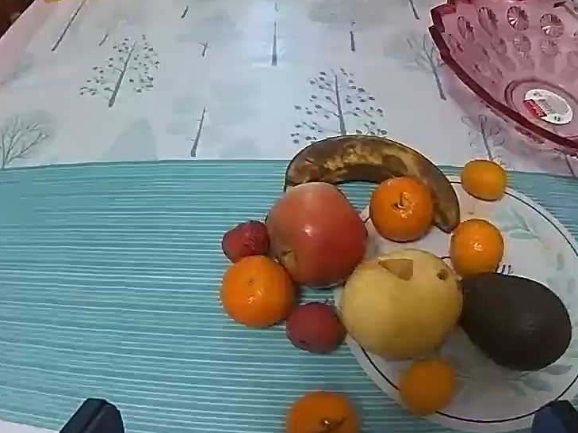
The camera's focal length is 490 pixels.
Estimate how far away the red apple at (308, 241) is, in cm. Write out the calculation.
Actual size ≈ 5.6 cm
Opposite edges: (282, 264), (350, 204)
Apparent size = √((350 - 282)² + (264 - 204)²) = 91 px
Depth = focal length × actual size / apparent size = 490 × 5.6 / 91 = 30.2 cm
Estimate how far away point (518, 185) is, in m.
0.39
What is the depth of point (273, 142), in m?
0.40
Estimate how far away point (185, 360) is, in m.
0.30
